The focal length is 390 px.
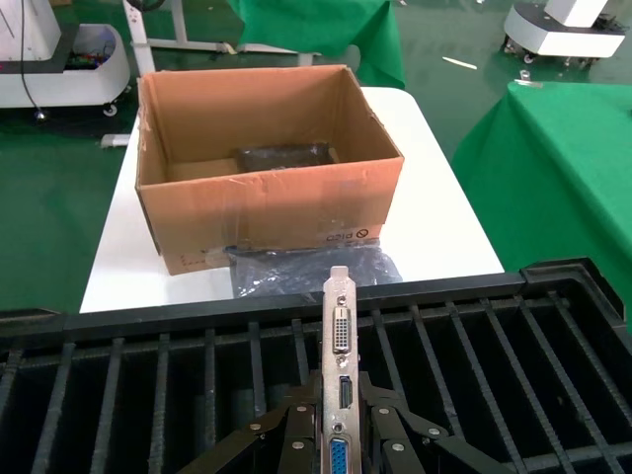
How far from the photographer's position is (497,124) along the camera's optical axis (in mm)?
1031

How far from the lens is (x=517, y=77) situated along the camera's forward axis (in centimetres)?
264.6

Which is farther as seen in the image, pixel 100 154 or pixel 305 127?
pixel 100 154

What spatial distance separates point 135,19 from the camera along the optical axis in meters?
1.376

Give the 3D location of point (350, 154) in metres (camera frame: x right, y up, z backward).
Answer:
(0.053, 0.140, -0.639)

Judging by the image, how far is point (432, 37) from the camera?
292.4 centimetres

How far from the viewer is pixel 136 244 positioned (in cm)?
55.4

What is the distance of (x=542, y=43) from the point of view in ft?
8.229

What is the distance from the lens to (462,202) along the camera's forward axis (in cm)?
67.5

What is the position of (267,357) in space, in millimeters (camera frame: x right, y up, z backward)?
(-46, -107, -350)

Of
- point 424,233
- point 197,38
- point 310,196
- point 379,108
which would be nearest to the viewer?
point 310,196

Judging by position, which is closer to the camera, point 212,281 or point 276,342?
point 276,342

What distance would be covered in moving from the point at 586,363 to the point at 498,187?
75.9cm

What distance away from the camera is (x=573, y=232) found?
0.796 meters

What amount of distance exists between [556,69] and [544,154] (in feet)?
8.079

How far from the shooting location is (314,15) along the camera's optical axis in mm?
1332

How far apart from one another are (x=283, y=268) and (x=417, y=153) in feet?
1.278

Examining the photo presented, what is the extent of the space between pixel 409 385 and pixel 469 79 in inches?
103.96

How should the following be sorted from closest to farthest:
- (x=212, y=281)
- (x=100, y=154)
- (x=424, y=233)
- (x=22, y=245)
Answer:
1. (x=212, y=281)
2. (x=424, y=233)
3. (x=22, y=245)
4. (x=100, y=154)

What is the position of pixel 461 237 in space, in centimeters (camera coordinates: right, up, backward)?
(23.2, 0.3, -62.4)

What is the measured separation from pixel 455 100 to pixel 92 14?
2.483 m

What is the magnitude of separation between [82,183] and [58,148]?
0.275 meters

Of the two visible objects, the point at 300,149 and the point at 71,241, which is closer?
the point at 300,149
